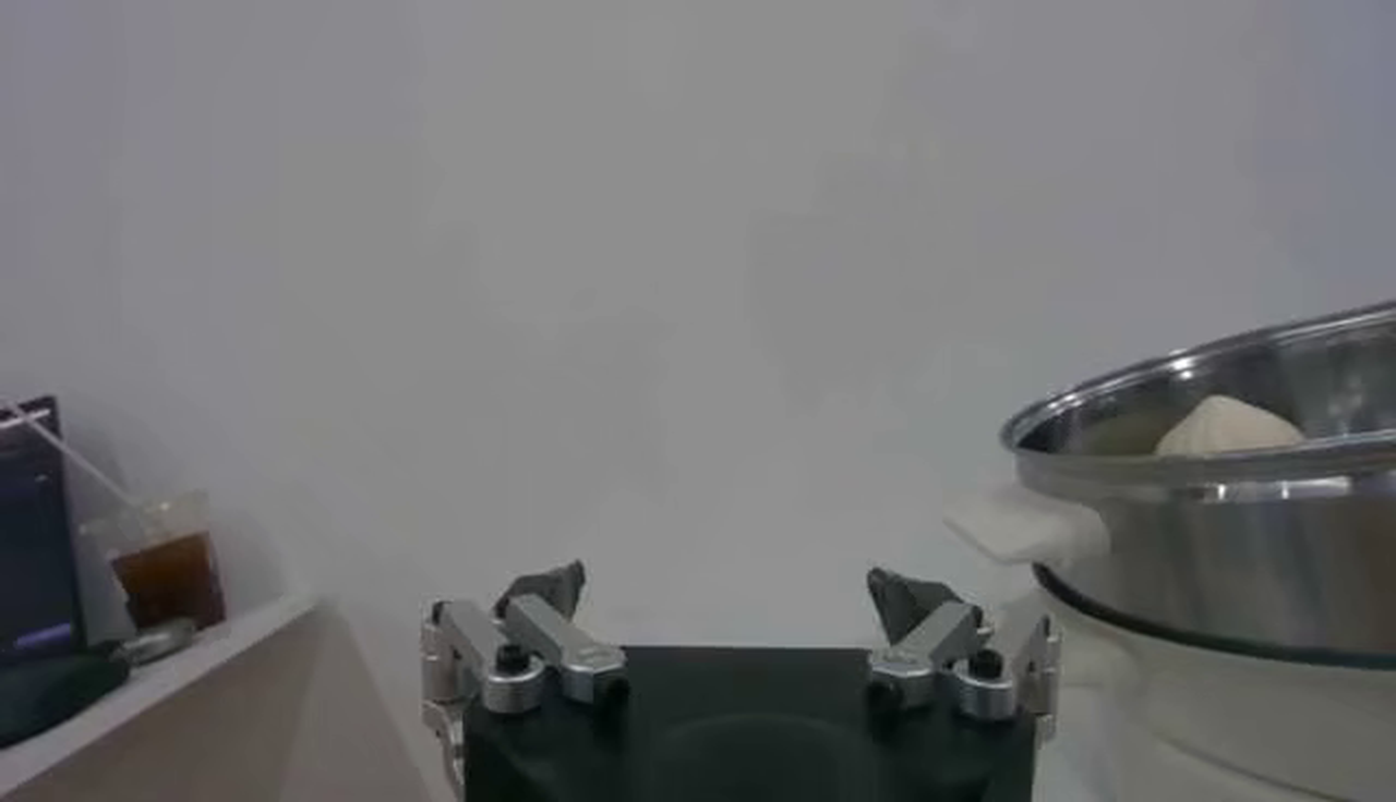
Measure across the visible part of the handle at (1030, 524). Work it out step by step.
True size ~ 7.3 cm
Endpoints: (947, 524), (1102, 524)
Size in the image = 1102 - 947 = 155 px
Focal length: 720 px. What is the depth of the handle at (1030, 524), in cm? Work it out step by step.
Depth = focal length * true size / size in the image = 720 * 7.3 / 155 = 33.9 cm
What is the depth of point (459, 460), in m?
0.682
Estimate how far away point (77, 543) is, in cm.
66.6
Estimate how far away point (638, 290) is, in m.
0.656
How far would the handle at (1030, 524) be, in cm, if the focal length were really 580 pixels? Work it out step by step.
Depth = focal length * true size / size in the image = 580 * 7.3 / 155 = 27.3 cm
